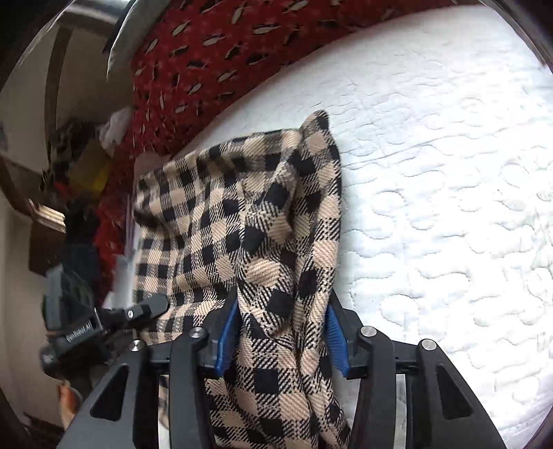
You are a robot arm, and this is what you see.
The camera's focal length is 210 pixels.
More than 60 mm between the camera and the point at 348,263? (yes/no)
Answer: yes
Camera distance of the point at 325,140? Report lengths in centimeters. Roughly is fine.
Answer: About 13 cm.
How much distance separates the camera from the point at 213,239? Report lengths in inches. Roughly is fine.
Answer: 6 in or so.
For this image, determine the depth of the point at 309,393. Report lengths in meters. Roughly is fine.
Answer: 0.09 m, roughly.
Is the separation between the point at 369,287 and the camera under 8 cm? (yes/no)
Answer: no
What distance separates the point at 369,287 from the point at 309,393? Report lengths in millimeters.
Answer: Estimated: 72 mm.
